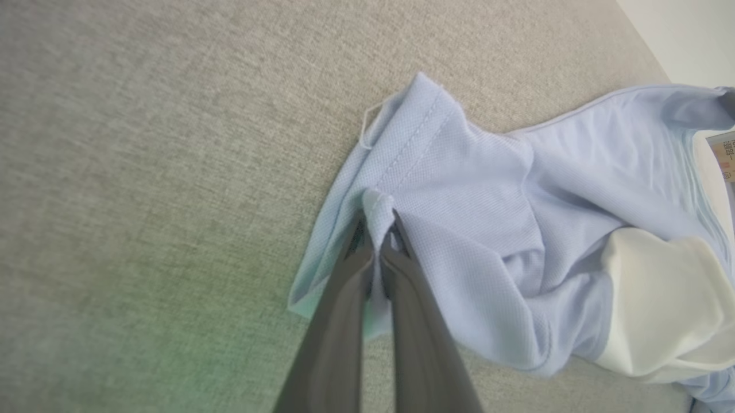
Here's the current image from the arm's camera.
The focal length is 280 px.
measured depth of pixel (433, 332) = 59 mm
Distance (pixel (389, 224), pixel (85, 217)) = 87 mm
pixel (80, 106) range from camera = 73 mm
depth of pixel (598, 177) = 146 mm
